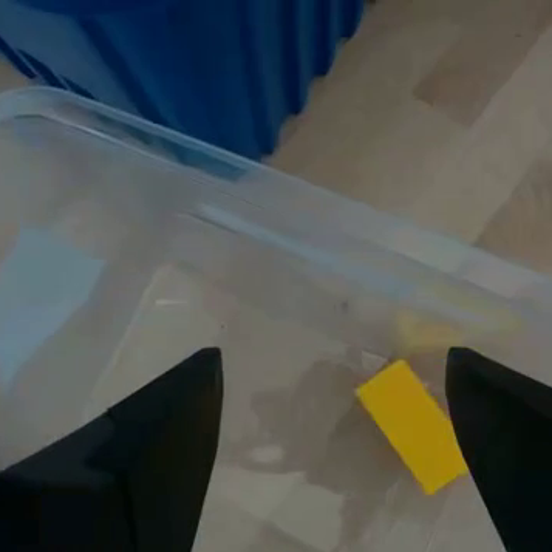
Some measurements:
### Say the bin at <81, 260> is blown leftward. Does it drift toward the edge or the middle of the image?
the edge

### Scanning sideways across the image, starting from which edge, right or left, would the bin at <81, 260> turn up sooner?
left

